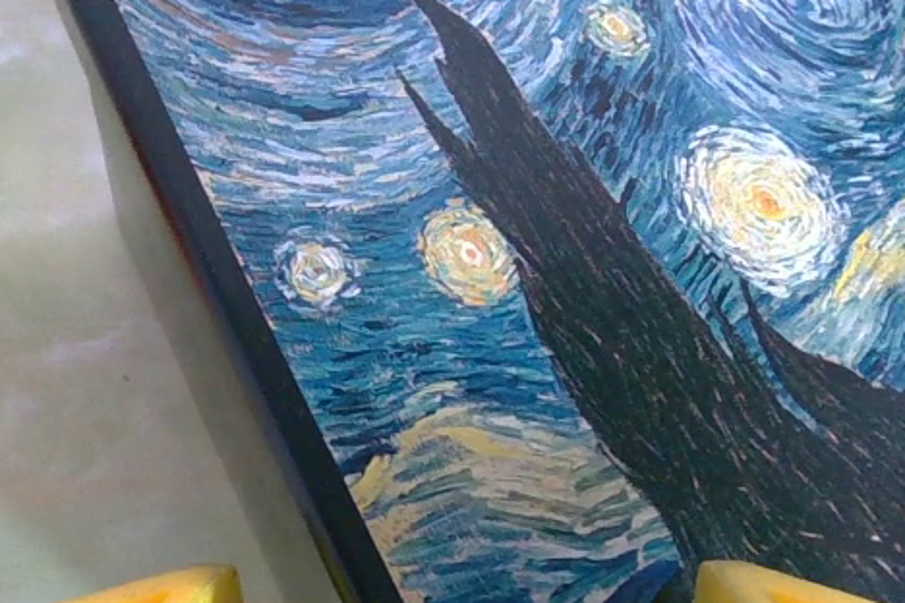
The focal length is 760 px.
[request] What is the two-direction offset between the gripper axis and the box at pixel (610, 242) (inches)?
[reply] To center the box at pixel (610, 242) on the tool axis, the gripper moves 0.8 in right and 1.1 in up.
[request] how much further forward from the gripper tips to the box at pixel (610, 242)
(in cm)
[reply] Around 3.6 cm to go.
